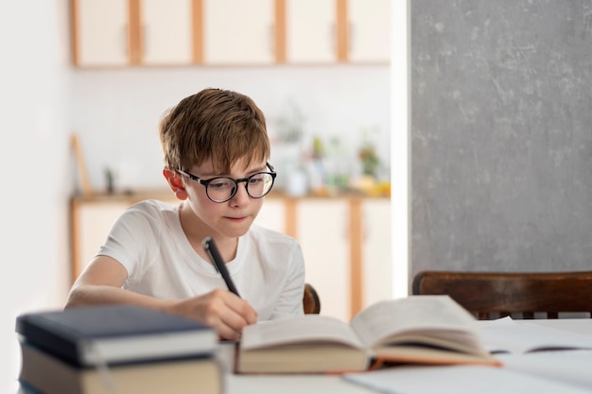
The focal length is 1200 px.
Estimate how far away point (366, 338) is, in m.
1.573
